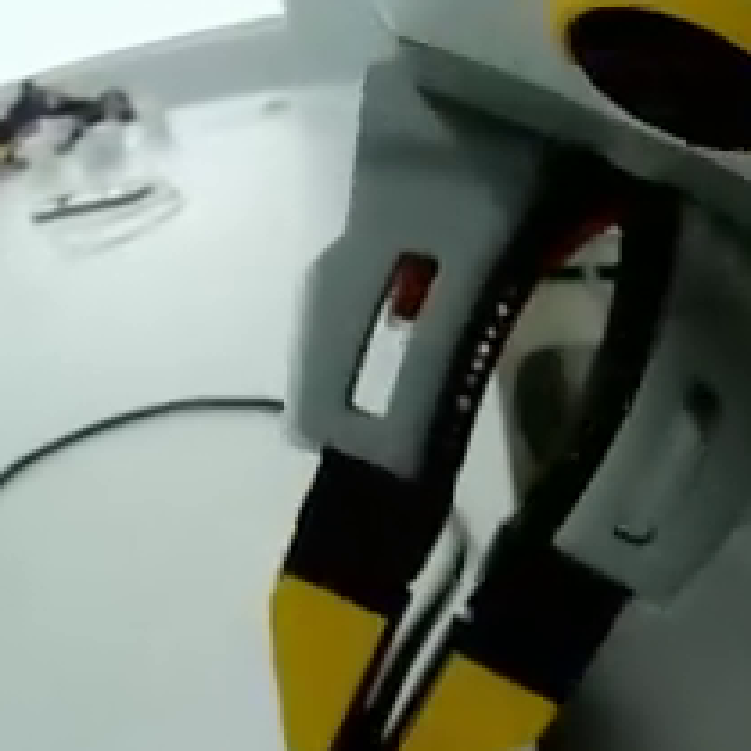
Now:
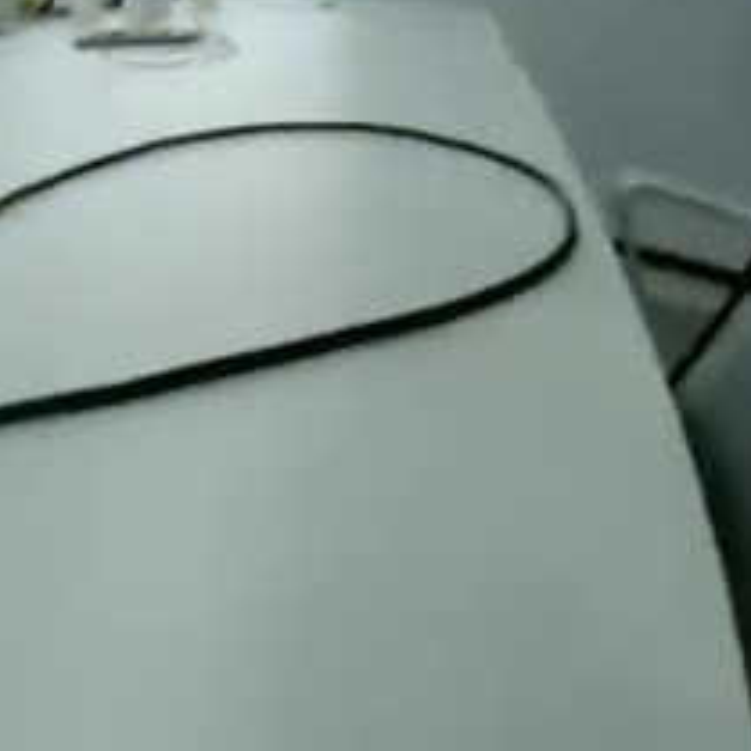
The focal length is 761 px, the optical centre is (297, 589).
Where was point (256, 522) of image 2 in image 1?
out of view
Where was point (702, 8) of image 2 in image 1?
hidden
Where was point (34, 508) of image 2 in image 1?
out of view
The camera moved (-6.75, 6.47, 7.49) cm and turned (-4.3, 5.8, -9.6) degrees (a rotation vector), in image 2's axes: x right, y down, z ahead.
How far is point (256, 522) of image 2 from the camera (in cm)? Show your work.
Same point in image 1: out of view, so can't triangulate
Depth by eye ≈ 19.4 cm
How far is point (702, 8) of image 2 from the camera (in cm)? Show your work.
Same point in image 1: hidden, so can't triangulate
Depth by eye ≈ 129.6 cm
